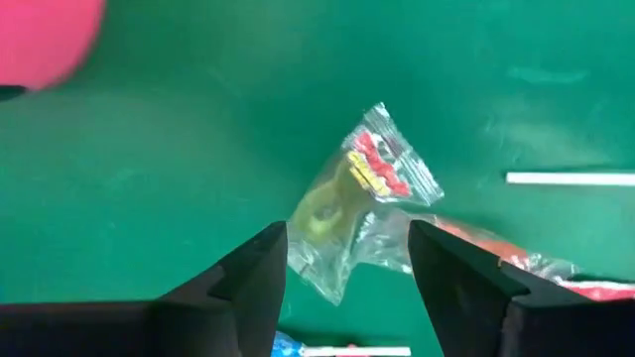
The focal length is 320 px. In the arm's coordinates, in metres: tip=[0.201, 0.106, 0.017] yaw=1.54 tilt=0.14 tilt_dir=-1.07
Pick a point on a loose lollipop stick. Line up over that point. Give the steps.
Loose lollipop stick: at (570, 178)
Spot straight below the gripper: (356, 201)
Offset right in the image ≈ 0.080 m
Offset up in the image ≈ 0.012 m
Image right, in the arm's axes = (cos(yaw), sin(yaw)) = (cos(1.54), sin(1.54)) = (0.031, 1.000)
Image up, in the arm's axes = (-sin(yaw), cos(yaw)) = (-1.000, 0.031)
Move = offset right * image right + offset up * image up = 0.080 * (0.031, 1.000) + 0.012 * (-1.000, 0.031) = (-0.010, 0.080) m
New position = tip + move = (0.201, 0.106) + (-0.010, 0.080) = (0.191, 0.186) m
Length of the move = sqrt((-0.010)^2 + 0.080^2) = 0.081 m
Lined up before the move (within 0.02 m)? 0.081 >= 0.02, so no
